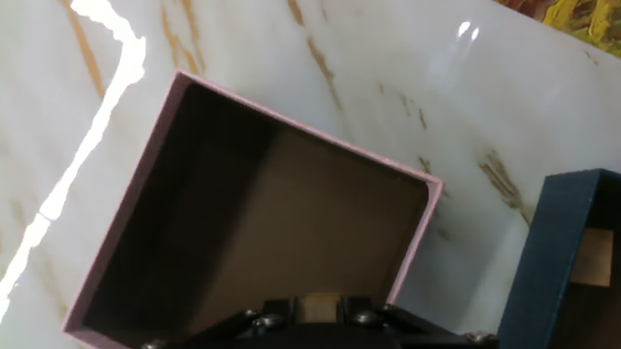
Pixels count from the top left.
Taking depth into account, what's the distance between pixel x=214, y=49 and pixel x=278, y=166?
About 8.8cm.
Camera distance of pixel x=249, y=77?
32.4cm from the camera.
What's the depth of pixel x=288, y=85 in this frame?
32.1cm from the camera.
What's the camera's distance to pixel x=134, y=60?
Roughly 33.2cm.
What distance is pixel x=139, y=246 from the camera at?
Depth: 31.3cm.
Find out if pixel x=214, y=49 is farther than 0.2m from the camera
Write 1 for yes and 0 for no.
1
